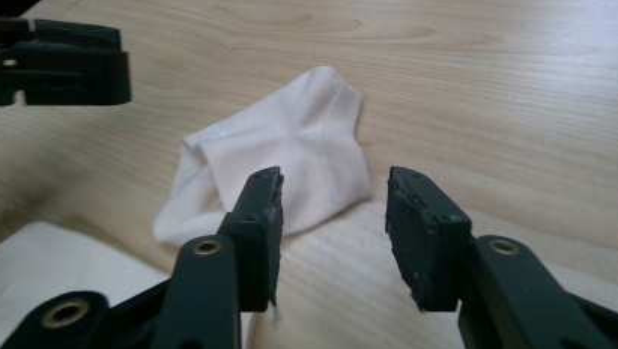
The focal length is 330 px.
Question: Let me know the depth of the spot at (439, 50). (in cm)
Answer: Looks like 20 cm.

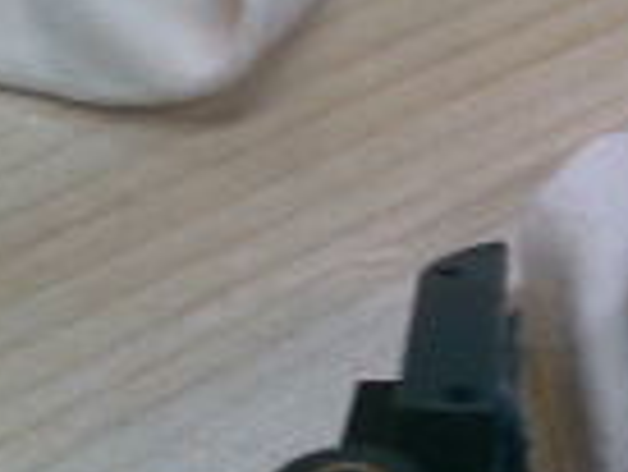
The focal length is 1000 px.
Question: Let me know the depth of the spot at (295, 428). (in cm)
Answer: Looks like 11 cm.

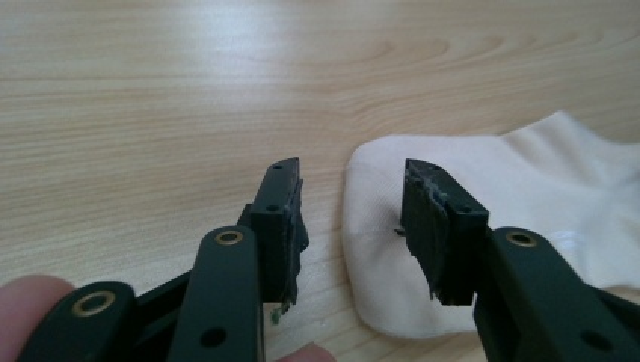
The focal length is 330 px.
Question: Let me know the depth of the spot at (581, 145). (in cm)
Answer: Looks like 18 cm.

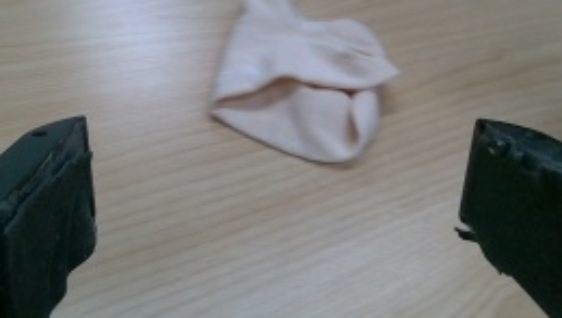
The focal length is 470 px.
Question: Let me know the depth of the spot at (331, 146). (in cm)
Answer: Looks like 21 cm.

